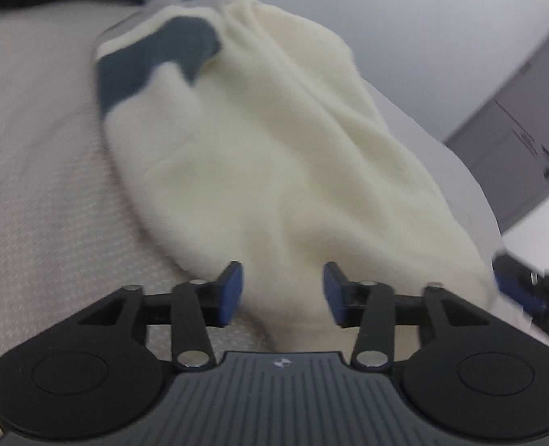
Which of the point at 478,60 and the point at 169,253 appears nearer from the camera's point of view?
the point at 169,253

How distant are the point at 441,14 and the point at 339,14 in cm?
62.7

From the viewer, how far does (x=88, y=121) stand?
23.4cm

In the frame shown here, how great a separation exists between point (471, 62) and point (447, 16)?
0.336 m

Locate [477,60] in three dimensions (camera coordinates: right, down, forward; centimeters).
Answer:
(128.1, -99.3, 138.1)

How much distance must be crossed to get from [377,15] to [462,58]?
1.999 feet

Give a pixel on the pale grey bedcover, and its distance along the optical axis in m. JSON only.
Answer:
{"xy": [28, 155], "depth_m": 0.186}

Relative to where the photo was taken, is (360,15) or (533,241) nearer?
(533,241)

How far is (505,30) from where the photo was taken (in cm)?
117.7

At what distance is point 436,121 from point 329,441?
6.967 ft

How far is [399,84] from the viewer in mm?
1626

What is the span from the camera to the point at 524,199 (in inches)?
44.13

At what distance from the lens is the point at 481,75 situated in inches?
56.53

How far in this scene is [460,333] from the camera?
0.209 feet

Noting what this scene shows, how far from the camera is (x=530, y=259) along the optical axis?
1.059 m

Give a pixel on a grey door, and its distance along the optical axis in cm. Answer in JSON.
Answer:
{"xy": [535, 122], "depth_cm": 114.8}

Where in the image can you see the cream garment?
(276, 155)

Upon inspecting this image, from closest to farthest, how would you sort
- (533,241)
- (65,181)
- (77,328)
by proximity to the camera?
1. (77,328)
2. (65,181)
3. (533,241)

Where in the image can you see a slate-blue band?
[150, 62]

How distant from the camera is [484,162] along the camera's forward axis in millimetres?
1429

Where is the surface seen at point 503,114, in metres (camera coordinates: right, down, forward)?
(1.405, -0.635, 1.381)
